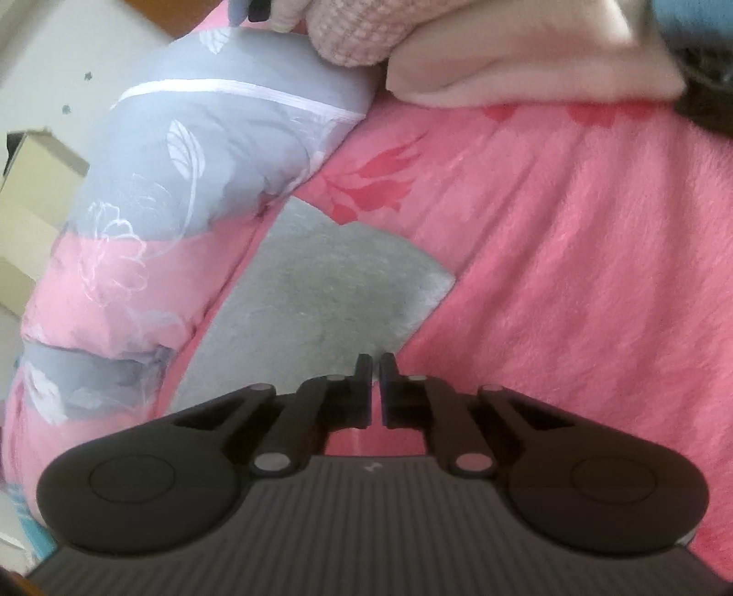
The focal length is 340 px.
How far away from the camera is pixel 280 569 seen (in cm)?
3.3

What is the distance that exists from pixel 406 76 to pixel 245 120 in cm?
15.4

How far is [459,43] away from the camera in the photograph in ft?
0.563

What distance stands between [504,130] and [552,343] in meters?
0.150

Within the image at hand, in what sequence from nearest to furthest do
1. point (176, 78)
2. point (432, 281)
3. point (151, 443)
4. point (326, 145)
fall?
point (151, 443), point (432, 281), point (176, 78), point (326, 145)

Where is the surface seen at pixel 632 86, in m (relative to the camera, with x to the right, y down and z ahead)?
(0.138, -0.110, 0.117)

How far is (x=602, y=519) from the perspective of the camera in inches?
1.42

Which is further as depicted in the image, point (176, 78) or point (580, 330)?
point (176, 78)

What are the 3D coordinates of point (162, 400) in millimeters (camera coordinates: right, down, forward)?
(-302, 153, 402)

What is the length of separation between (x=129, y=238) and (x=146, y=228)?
0.022m

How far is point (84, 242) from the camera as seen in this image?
25.6 centimetres

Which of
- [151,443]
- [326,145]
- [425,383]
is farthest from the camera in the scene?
[326,145]

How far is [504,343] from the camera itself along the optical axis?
5.30 inches

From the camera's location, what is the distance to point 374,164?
0.969 feet

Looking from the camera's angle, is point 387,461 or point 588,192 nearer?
point 387,461

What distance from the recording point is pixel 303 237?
0.301 m

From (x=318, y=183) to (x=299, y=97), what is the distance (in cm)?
9.9

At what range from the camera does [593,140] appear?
0.142 meters

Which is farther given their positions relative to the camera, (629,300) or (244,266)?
(244,266)

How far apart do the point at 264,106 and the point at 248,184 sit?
79 mm

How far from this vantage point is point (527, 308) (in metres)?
0.134

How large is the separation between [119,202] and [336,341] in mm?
252

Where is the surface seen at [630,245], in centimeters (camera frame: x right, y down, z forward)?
(10.4, -2.0, 10.9)
